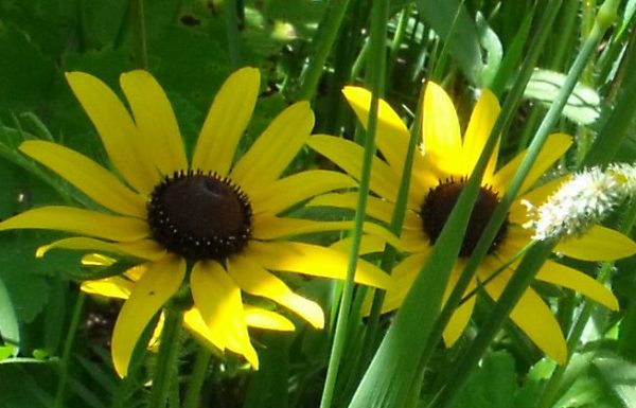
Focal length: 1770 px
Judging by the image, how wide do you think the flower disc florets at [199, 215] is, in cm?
1.8 centimeters

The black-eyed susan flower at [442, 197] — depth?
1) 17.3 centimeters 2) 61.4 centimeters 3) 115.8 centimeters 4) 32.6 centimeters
4

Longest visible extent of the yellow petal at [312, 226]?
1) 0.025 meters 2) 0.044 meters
1

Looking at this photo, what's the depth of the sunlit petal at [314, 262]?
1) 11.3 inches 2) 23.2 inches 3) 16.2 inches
1

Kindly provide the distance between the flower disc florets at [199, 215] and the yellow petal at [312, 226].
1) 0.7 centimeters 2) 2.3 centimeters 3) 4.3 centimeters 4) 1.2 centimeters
2

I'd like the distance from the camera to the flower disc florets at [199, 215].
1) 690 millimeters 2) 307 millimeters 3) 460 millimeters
2

